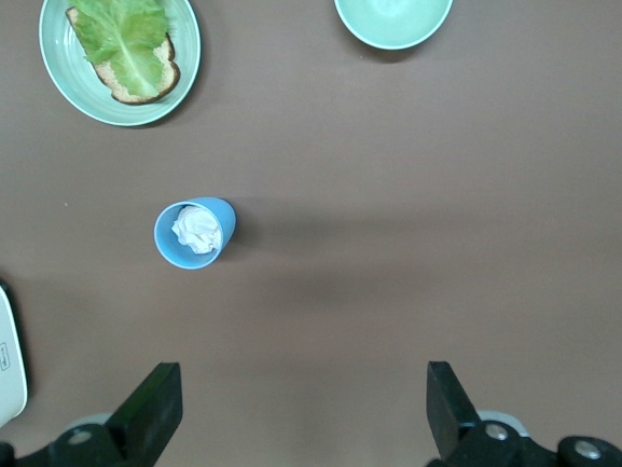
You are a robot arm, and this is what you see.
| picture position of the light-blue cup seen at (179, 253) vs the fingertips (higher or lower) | higher |
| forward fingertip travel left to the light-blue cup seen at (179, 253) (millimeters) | 336 |
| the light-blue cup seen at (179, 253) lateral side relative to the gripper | left |
